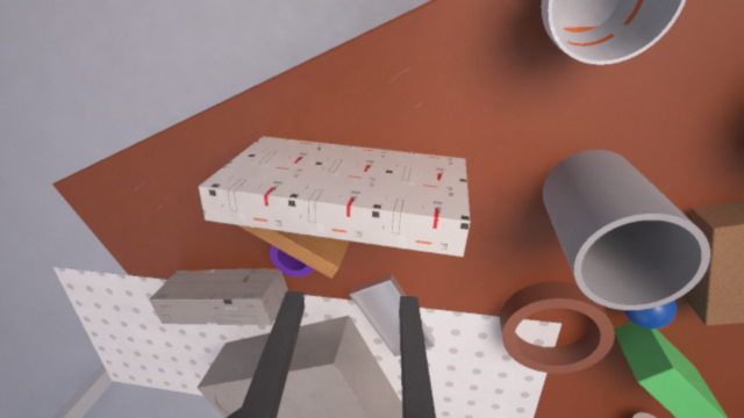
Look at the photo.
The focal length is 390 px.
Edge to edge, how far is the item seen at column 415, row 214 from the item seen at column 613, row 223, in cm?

6.6 centimeters

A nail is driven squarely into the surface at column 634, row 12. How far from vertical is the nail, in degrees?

76 deg

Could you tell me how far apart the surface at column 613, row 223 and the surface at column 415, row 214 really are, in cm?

11.2 centimeters

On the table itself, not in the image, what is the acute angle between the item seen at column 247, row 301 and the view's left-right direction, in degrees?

9 deg

